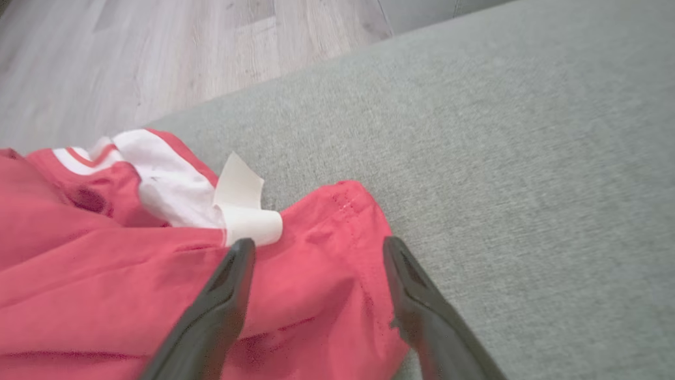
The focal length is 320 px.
Measured in 3D, the distance from pixel <385, 80> to pixel <647, 249> is 0.16m.
Along the camera's viewing axis, pixel <173, 2> is 1.15m out.
Along the camera's viewing axis, pixel <474, 51> is 0.21m out.
